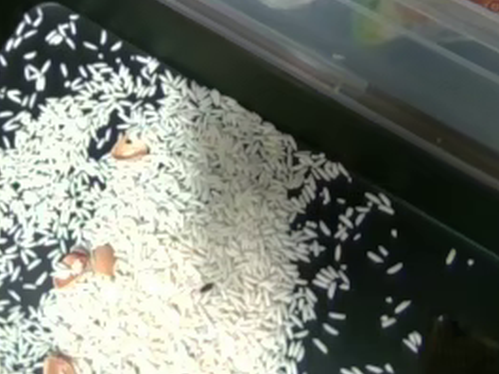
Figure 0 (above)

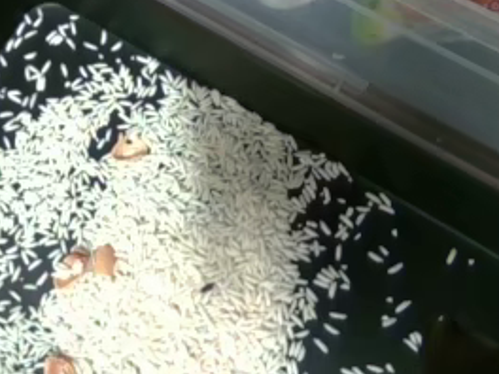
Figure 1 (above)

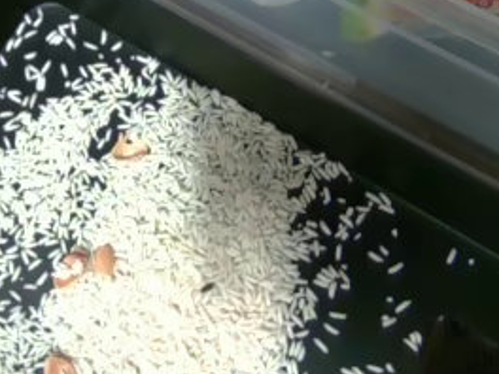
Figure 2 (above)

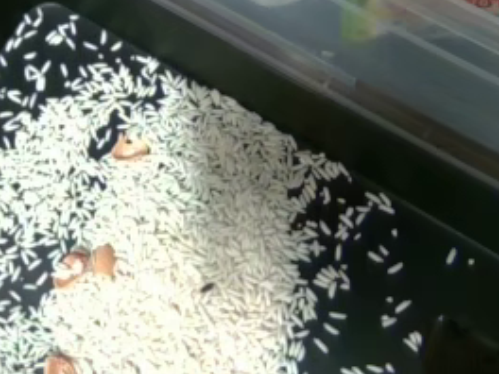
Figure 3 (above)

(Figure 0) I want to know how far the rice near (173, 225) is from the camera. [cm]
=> 26.0 cm
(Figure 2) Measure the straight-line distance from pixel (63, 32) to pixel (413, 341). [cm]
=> 19.7 cm
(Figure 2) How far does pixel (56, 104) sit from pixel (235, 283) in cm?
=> 11.1 cm
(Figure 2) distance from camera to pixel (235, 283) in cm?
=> 25.7 cm
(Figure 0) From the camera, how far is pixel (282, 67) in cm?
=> 26.5 cm
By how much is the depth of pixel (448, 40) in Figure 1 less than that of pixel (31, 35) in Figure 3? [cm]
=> 7.9 cm
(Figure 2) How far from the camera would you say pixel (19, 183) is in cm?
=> 26.0 cm
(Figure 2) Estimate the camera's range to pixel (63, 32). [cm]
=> 27.1 cm
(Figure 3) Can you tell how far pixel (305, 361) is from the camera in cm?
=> 25.5 cm
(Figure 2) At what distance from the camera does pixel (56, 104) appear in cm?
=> 26.6 cm
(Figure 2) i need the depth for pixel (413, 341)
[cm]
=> 25.9 cm
